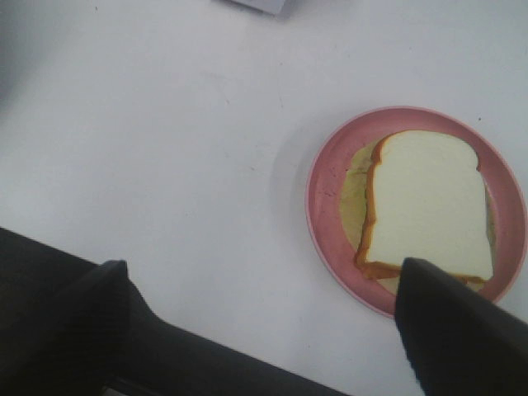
Question: from the fingertips, is the pink plate seen at (322, 189) under 20 cm away
(Y/N)
Answer: N.

Question: How much more forward travel do the fingers need to be level with the sandwich seen at (426, 206), in centimetres?
Answer: 22.9

Question: For the sandwich seen at (426, 206), what's the left/right correction for the gripper, in centimetres? Count right as positive.
Answer: 14.8

